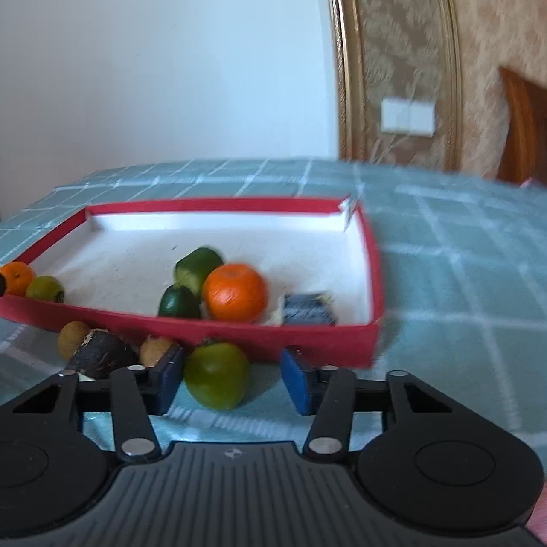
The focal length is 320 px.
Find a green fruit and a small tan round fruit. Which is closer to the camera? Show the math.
Green fruit: pixel (217, 370), depth ≈ 14.7 cm
Small tan round fruit: pixel (75, 332), depth ≈ 17.8 cm
Depths: 14.7 < 17.8
Answer: green fruit
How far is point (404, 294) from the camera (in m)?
0.22
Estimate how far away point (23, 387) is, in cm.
17.1
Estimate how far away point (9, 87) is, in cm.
73.5
